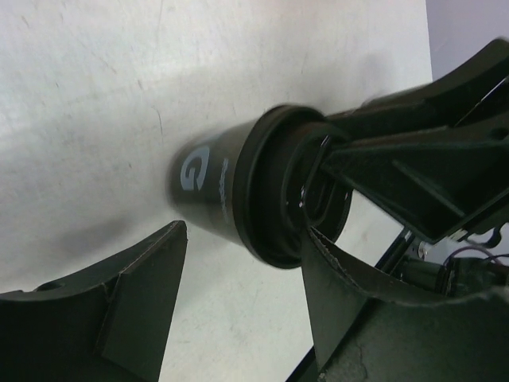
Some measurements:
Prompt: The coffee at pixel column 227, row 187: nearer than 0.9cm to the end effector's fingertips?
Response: No.

